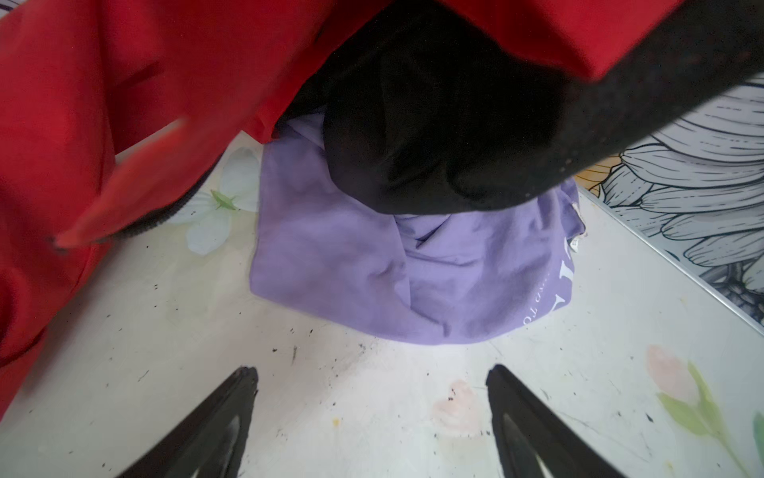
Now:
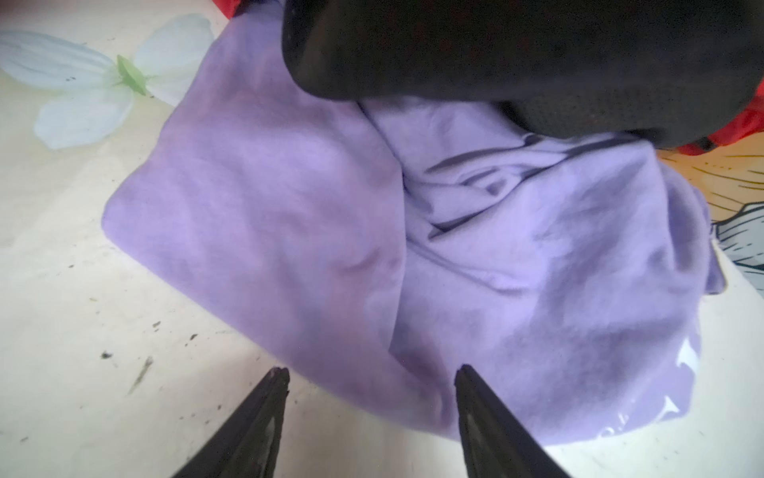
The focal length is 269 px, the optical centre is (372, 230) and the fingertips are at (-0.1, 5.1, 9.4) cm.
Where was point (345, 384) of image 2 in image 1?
[393, 332]
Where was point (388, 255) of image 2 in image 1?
[398, 262]
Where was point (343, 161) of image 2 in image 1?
[362, 219]
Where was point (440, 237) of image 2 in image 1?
[422, 245]
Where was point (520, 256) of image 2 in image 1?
[467, 243]
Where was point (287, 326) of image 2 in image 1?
[357, 311]
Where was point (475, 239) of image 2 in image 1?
[440, 241]
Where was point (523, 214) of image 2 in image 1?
[463, 220]
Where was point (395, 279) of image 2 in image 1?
[404, 273]
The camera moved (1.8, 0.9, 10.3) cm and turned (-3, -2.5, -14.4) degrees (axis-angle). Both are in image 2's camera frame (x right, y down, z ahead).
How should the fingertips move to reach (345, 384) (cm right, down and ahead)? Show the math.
Match in image 1: (393, 332)
Lens distortion: small
Corrected for the turn = (393, 332) rotated by (3, 2.5, 14.4) degrees = (380, 320)
Shift in y = 320 − 384 = -64 px
Pixels from centre = 320 − 230 = 90 px
Depth = (focal length × move down − pixels from centre × move ahead) / shift = (269 × 0.9 − 90 × 10.3) / (-64) = (242.1 − 927) / (-64) = -684.9 / (-64) = 10.7 cm
Right of the camera ≈ -1.1 cm
Down from the camera ≈ 5.7 cm
Offset = (right, down, depth) − fingertips = (-1.1, 5.7, 10.7) − (-0.1, 5.1, 9.4) = (-1.0, 0.6, 1.3) cm
Would the fingertips close on that exact spot? maybe
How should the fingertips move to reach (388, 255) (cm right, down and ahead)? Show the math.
Match in image 1: (398, 262)
Lens distortion: small
Corrected for the turn = (398, 262) rotated by (3, 2.5, 14.4) degrees = (403, 255)
Shift in x = 403 − 388 = 15 px
Pixels from centre = 403 − 372 = 31 px
Depth = (focal length × move right − pixels from centre × move ahead) / shift = (269 × 1.8 − 31 × 10.3) / 15 = (484.2 − 319.3) / 15 = 164.9 / 15 = 11.0 cm
Right of the camera = (x − centre x) × depth / focal length = (388 − 372) × 11.0 / 269 = 0.7 cm
Down from the camera = (y − centre y) × depth / focal length = (255 − 230) × 11.0 / 269 = 1.0 cm
Offset = (right, down, depth) − fingertips = (0.7, 1.0, 11.0) − (-0.1, 5.1, 9.4) = (0.8, -4.1, 1.6) cm
Would the fingertips close on that exact spot? no
